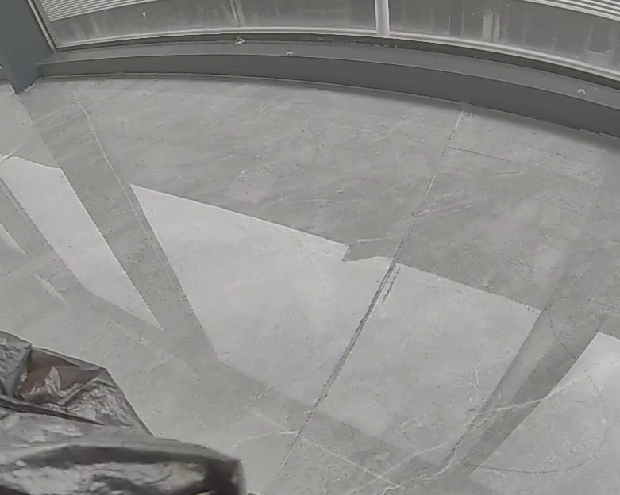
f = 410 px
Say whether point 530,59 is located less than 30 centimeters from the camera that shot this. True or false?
False
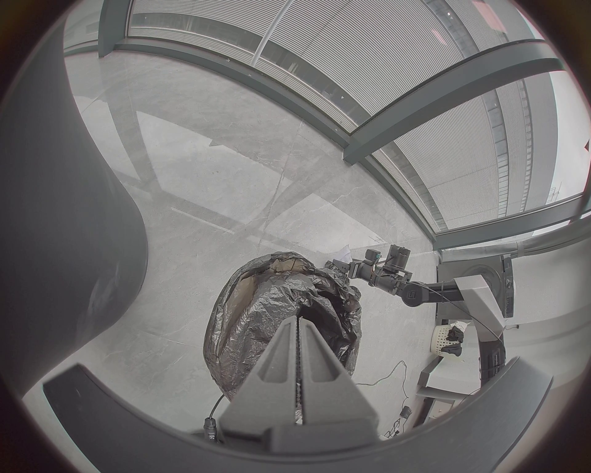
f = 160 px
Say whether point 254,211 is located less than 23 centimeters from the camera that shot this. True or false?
False
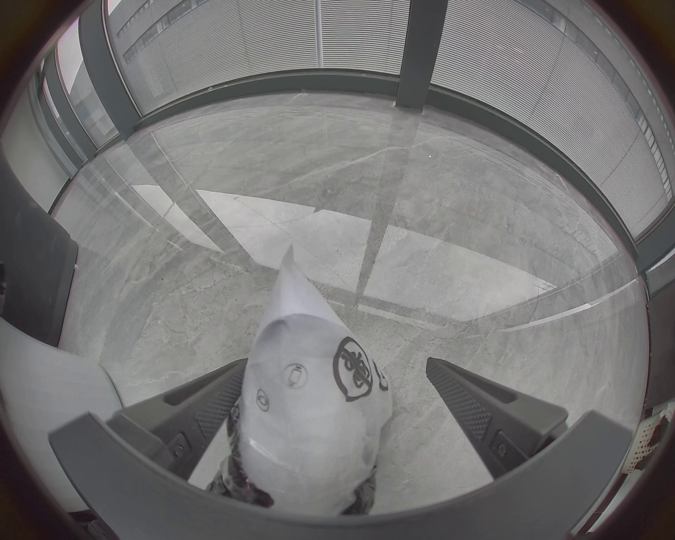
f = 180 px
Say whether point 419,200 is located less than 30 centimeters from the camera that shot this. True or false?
True
